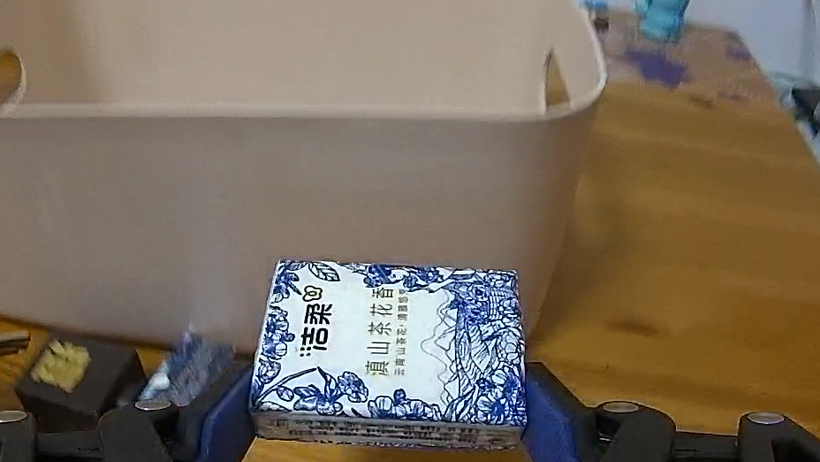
Input: From this photo, how wide is the blue-white tissue pack at pixel (x=371, y=352)? Give it in m. Answer in a sentence.
Output: The blue-white tissue pack at pixel (x=371, y=352) is roughly 0.055 metres across.
Input: Distance of the blue-white tissue pack at pixel (x=371, y=352) relative to the beige bin at pixel (x=208, y=117)? Give it in m. Answer in a sentence.
Output: From the beige bin at pixel (x=208, y=117) to the blue-white tissue pack at pixel (x=371, y=352) it is 0.086 metres.
